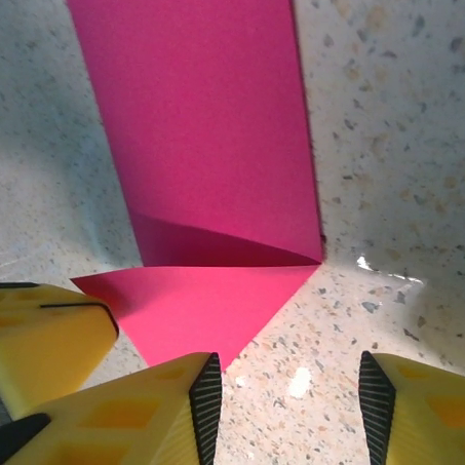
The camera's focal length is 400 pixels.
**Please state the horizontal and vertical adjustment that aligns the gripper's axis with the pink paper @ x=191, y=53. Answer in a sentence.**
To line the gripper up with the pink paper @ x=191, y=53 in its own frame, it should move 28 mm left and 65 mm up.

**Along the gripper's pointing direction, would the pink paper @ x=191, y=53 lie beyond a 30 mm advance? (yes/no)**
Yes

